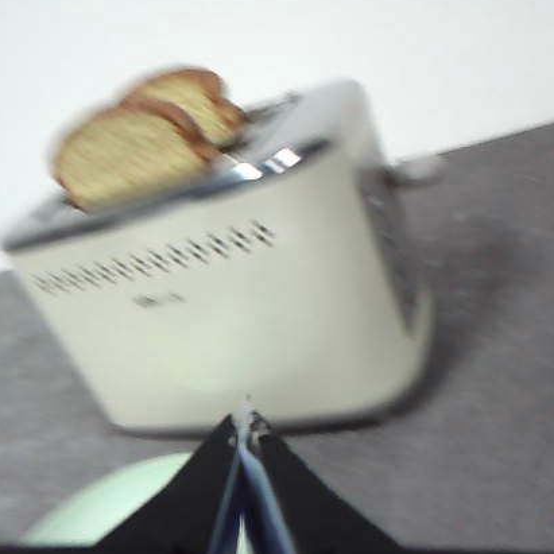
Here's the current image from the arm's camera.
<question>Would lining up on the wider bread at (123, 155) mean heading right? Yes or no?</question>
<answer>no</answer>
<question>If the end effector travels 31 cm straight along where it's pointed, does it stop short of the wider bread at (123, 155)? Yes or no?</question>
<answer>no</answer>
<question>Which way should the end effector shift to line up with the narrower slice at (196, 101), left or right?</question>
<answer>left</answer>
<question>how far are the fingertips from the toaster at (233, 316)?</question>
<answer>219 mm</answer>
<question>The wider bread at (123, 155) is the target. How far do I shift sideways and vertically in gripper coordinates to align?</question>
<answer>68 mm left and 30 mm up</answer>
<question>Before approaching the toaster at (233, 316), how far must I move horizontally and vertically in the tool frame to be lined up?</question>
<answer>5 mm left and 57 mm down</answer>
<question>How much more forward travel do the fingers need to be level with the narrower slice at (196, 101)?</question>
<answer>288 mm</answer>
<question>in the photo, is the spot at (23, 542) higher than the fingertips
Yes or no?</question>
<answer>no</answer>
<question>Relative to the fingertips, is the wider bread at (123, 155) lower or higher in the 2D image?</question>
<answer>higher</answer>
